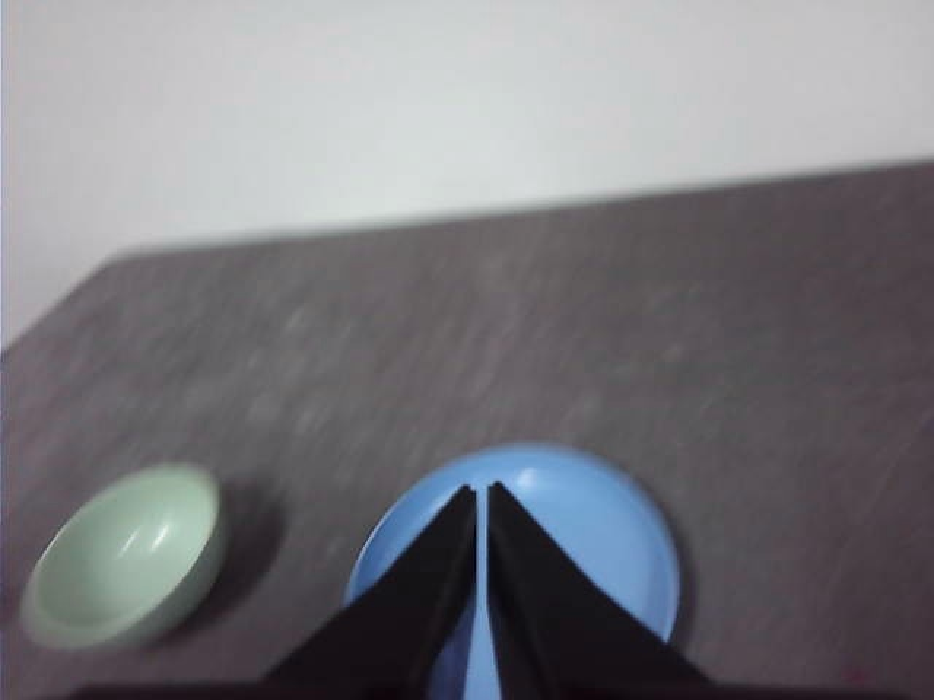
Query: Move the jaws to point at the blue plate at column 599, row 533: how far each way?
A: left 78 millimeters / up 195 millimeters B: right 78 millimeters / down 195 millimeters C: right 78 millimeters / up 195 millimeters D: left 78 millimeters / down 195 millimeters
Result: B
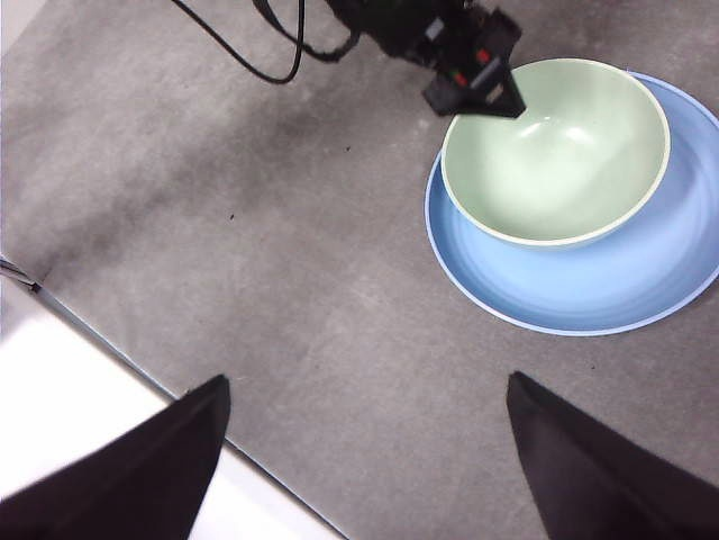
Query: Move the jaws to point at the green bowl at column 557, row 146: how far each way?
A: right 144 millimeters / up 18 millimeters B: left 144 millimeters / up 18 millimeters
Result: A
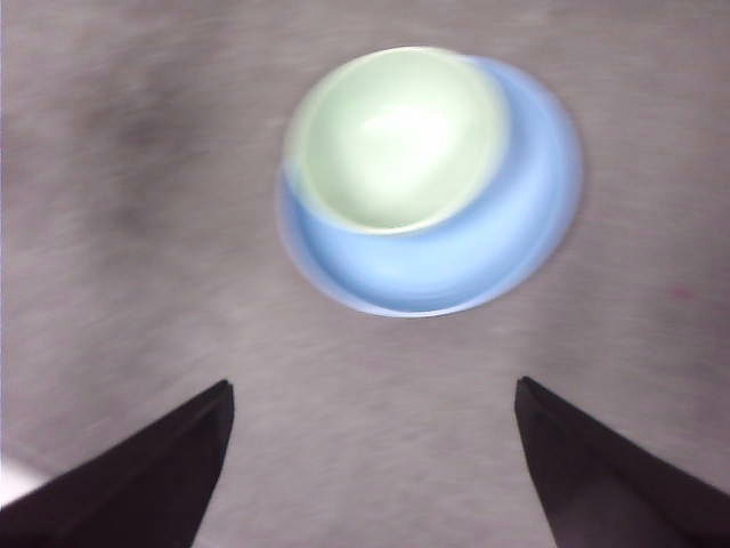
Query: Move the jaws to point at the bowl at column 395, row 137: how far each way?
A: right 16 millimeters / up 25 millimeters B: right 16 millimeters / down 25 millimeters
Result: A
